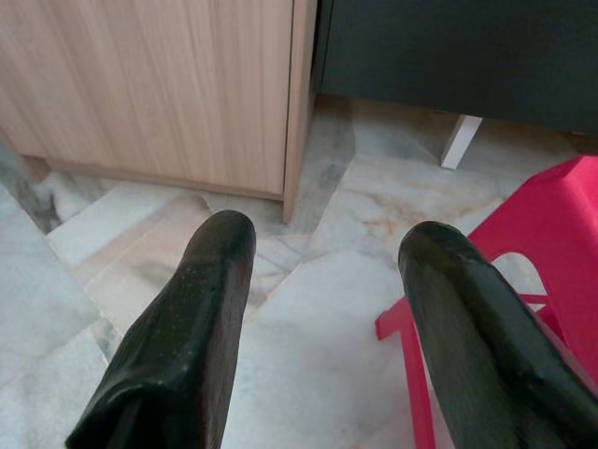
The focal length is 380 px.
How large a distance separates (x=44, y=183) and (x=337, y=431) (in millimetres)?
805

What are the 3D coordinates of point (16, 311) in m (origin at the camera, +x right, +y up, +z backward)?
(-0.511, -0.156, -0.675)

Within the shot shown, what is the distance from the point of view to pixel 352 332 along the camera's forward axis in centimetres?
69.5

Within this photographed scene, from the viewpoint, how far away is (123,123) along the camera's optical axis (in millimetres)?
671

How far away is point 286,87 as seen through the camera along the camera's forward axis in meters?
0.569

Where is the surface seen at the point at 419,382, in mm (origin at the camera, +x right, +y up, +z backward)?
(160, -216, -516)

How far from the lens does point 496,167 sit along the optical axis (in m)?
1.012

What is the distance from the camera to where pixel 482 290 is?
0.225 feet

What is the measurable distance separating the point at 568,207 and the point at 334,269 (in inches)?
19.72

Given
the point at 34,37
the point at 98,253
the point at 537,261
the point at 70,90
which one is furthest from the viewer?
the point at 98,253

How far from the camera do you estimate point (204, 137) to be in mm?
671

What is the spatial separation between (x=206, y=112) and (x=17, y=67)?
0.310m

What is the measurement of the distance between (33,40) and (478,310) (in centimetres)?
72.2

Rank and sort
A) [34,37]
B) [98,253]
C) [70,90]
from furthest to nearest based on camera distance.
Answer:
[98,253] > [70,90] > [34,37]

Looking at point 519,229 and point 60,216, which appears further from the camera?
point 60,216

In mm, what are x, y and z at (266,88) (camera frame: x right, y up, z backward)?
(-53, 206, -575)

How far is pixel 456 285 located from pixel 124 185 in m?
0.908

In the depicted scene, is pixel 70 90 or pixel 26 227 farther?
pixel 26 227

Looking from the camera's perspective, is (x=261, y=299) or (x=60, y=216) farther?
(x=60, y=216)

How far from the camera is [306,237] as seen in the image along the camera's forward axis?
819 mm

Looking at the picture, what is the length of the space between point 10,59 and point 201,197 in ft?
1.328

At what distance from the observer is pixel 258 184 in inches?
29.51

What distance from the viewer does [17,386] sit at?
60.4 centimetres
